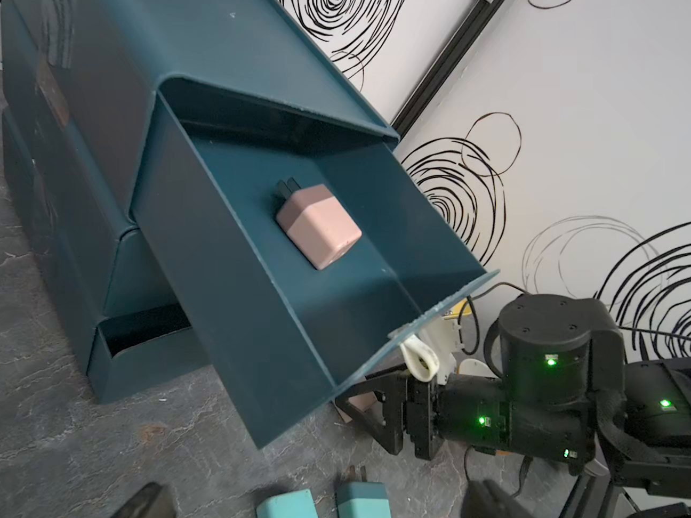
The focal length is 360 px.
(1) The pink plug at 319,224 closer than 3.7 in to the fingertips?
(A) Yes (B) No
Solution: (B) No
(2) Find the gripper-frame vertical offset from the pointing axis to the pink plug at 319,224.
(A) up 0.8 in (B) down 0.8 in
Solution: (A) up 0.8 in
